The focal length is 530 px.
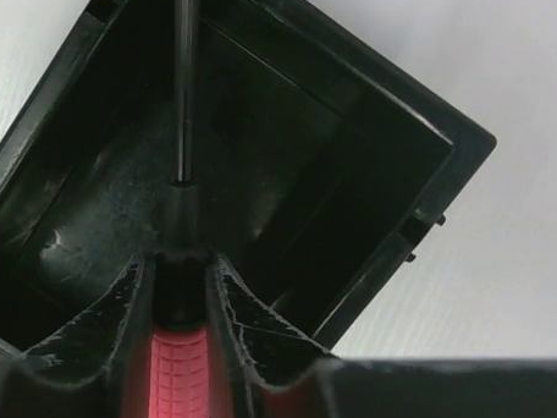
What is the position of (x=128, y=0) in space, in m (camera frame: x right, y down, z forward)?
(-0.044, -0.062, 0.151)

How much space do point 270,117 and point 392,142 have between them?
0.227 ft

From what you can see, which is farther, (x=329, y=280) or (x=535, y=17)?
(x=535, y=17)

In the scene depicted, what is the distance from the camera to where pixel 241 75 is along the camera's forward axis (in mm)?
231

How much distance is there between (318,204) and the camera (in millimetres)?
243

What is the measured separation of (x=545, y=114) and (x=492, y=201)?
0.141 ft

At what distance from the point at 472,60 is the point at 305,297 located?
128 millimetres

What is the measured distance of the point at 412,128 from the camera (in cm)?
16.7

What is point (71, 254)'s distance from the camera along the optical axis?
0.23 meters

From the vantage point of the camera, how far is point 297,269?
243 millimetres

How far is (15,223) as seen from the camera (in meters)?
0.19

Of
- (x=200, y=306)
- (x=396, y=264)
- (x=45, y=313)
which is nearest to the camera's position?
(x=200, y=306)

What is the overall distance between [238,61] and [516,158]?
5.10 inches

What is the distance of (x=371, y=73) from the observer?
0.16 m

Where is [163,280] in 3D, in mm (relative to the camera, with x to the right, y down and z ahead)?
(-28, 17, 124)

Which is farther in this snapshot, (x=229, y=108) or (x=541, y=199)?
(x=541, y=199)

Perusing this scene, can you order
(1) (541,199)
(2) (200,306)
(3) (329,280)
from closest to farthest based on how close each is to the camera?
(2) (200,306) → (3) (329,280) → (1) (541,199)

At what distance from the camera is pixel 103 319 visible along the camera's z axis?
91 millimetres

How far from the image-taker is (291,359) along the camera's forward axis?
0.08m

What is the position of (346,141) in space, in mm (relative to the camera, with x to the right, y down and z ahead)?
(29, -30, 241)

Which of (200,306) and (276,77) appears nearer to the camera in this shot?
(200,306)

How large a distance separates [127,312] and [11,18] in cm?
18.1

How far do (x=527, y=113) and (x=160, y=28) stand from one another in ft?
0.53
